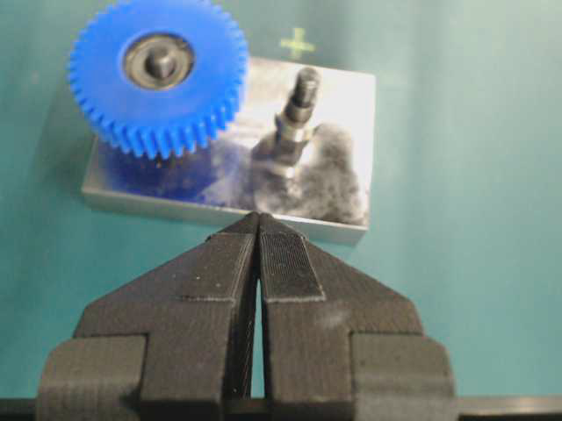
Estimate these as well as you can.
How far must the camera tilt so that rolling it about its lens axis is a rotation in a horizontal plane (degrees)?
25 deg

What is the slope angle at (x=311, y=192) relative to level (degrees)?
1 deg

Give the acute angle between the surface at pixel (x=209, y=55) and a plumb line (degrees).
80 deg

